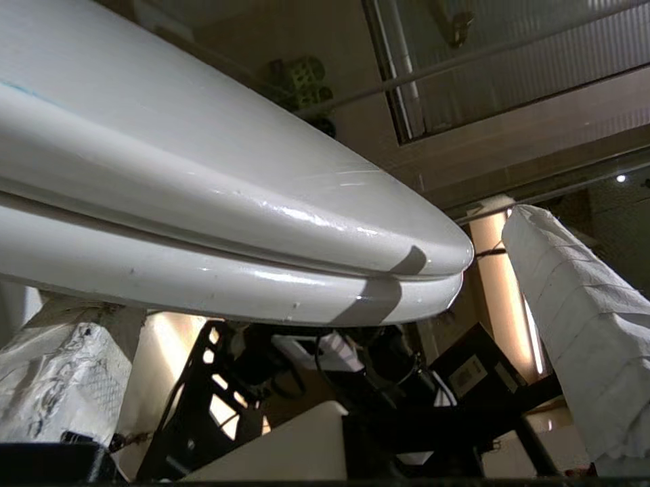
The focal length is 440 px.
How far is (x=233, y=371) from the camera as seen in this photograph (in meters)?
0.646

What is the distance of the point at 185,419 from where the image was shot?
0.538m

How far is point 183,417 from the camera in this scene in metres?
0.538

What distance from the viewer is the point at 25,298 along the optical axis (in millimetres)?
407

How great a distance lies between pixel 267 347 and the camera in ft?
2.047

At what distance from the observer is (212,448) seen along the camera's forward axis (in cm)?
54.6
